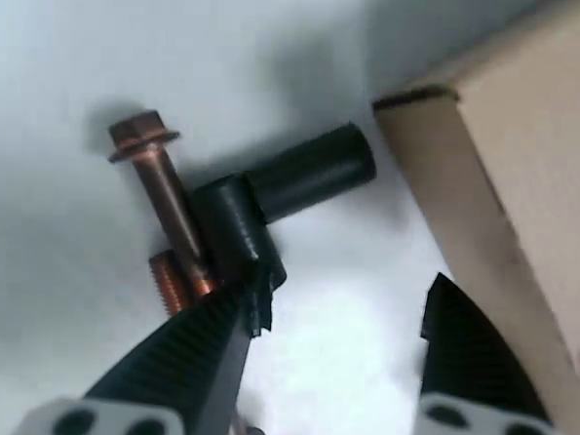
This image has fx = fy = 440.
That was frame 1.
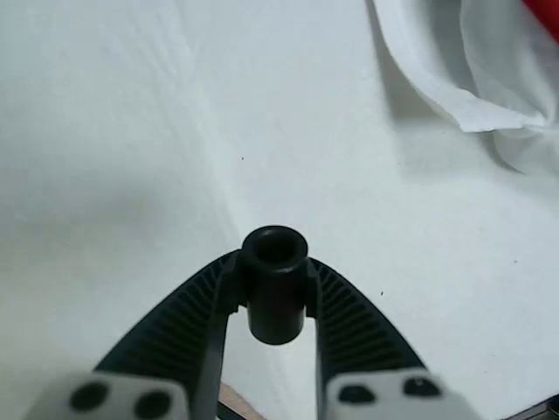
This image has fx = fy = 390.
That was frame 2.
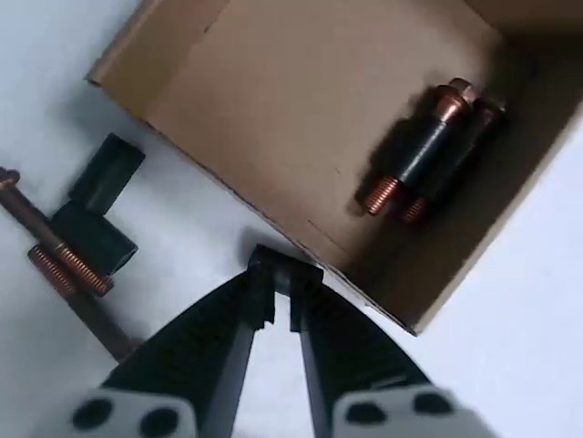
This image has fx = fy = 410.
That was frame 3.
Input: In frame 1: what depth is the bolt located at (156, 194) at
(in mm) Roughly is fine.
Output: The bolt located at (156, 194) has a depth from the camera of 112 mm.
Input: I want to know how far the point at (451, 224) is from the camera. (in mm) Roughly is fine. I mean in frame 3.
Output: The point at (451, 224) lies at roughly 177 mm from the camera.
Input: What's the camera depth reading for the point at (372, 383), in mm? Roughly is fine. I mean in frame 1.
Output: Measured from the camera, the point at (372, 383) is 139 mm away.
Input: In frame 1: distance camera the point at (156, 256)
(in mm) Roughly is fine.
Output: The distance between the lens and the point at (156, 256) is 120 mm.
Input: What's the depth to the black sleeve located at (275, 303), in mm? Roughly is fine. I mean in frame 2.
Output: The estimated depth of the black sleeve located at (275, 303) from the camera is 125 mm.
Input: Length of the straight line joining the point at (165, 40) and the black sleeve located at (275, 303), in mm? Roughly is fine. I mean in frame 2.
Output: The 3D distance between the point at (165, 40) and the black sleeve located at (275, 303) comes to 149 mm.
